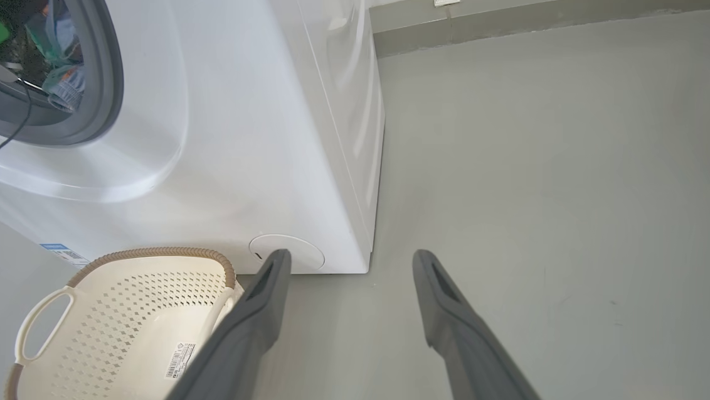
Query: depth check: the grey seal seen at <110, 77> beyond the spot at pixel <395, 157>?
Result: no
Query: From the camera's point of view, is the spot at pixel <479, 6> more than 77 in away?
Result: no
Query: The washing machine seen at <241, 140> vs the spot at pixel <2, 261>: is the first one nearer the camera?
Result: yes
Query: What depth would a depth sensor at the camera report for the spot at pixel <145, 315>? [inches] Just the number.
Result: 19.1
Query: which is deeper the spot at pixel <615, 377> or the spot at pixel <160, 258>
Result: spot at pixel <160, 258>
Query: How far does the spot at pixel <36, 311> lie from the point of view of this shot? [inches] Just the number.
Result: 14.3
